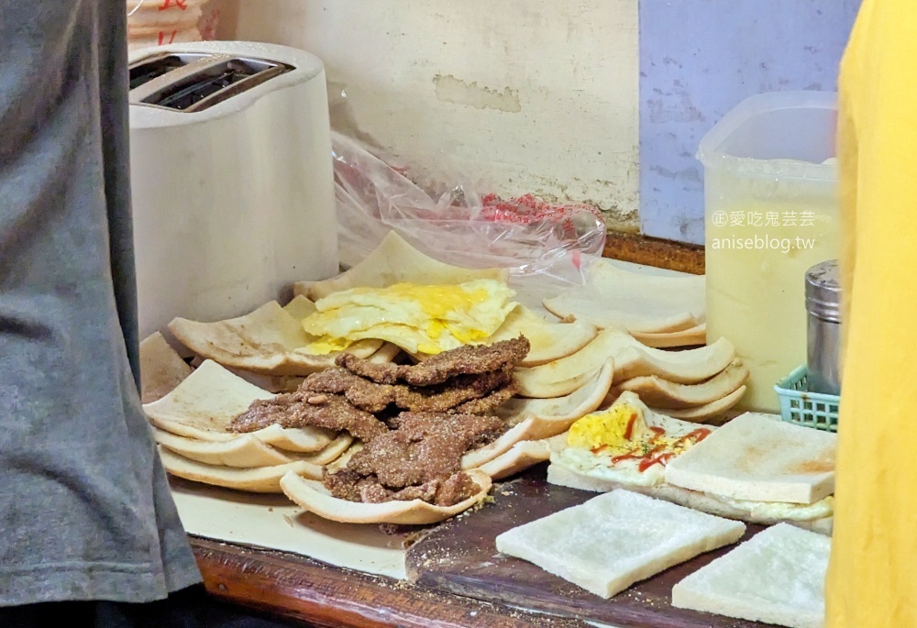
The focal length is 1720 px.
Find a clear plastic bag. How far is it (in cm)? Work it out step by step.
Pixel: (460, 222)
Edge pixels: (336, 192), (600, 255)
Size in pixels = √((600 − 336)² + (255 − 192)²) = 271 px
Real size ≈ 18.8 cm
Depth = focal length × real size / size in pixels = 1720 × 18.8 / 271 = 119.3 cm
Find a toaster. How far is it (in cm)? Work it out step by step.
Pixel: (228, 179)
Edge pixels: (217, 319), (237, 41)
Size in pixels = √((237 − 217)² + (319 − 41)²) = 279 px
Real size ≈ 16.4 cm
Depth = focal length × real size / size in pixels = 1720 × 16.4 / 279 = 101.1 cm
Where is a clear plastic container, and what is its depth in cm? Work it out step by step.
Pixel: (768, 226)
Edge pixels: (752, 408), (779, 92)
Size in pixels = √((779 − 752)² + (408 − 92)²) = 317 px
Real size ≈ 17.0 cm
Depth = focal length × real size / size in pixels = 1720 × 17.0 / 317 = 92.2 cm
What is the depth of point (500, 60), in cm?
127.5
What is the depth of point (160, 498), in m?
0.689
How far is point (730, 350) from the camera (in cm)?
93.3
